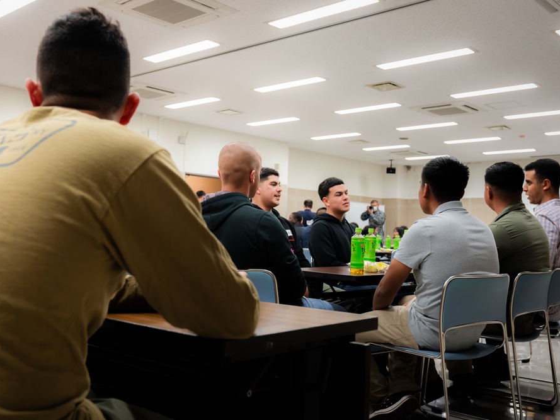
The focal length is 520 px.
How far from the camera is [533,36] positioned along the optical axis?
5459mm

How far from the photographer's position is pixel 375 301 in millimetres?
2626

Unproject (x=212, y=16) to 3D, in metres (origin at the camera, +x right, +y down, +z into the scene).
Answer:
(-0.65, -1.88, 5.05)

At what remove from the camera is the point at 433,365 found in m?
3.07

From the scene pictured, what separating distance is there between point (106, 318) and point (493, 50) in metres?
5.84

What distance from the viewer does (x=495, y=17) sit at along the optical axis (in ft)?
16.4

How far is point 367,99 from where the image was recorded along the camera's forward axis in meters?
8.10

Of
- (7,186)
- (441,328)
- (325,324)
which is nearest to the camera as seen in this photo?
(7,186)

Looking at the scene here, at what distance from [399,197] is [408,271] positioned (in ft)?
46.7

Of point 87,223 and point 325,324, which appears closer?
point 87,223

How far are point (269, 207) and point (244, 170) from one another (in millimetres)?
1731

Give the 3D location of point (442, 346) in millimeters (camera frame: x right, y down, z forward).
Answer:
(700, 589, 2266)

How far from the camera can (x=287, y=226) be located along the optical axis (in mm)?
4341

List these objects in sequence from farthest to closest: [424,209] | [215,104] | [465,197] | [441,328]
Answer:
[465,197] → [215,104] → [424,209] → [441,328]

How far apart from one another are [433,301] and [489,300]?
0.84 ft

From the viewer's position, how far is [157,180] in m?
0.82

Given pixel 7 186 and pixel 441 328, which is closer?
pixel 7 186

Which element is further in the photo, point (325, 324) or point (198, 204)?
point (325, 324)

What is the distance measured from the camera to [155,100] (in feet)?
28.0

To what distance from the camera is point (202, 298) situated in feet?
2.76

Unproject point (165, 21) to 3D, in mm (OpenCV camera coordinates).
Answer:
(-1140, -1879, 5192)

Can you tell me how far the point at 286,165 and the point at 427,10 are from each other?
7874 mm

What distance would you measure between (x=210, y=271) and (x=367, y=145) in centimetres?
1184
